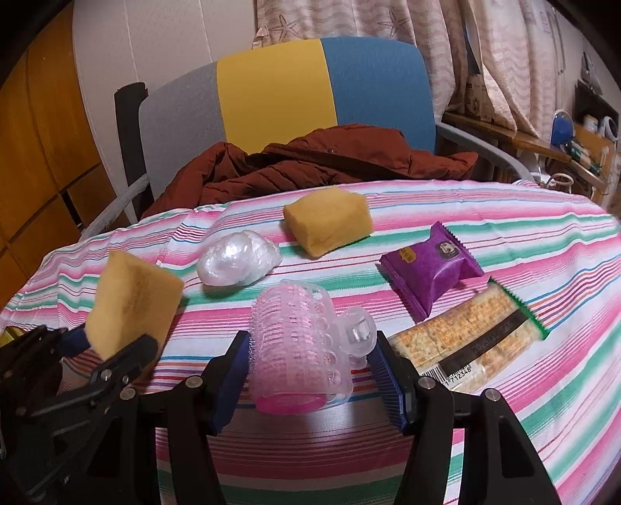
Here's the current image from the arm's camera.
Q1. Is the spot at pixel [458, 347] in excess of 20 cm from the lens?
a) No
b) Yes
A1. a

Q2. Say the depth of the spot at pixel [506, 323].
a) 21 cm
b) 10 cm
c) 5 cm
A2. b

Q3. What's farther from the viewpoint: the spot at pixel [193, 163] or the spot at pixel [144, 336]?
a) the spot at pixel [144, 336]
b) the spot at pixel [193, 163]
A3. b

